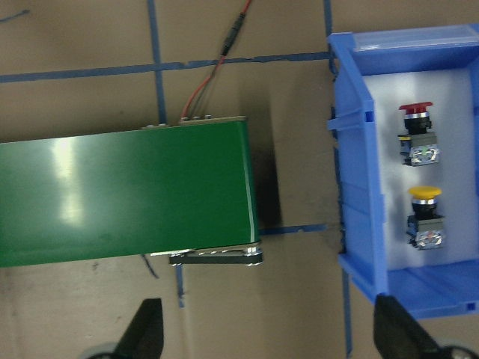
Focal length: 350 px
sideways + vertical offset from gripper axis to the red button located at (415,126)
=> right 20.5 centimetres and up 9.3 centimetres
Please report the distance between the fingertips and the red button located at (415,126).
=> 36.3 centimetres
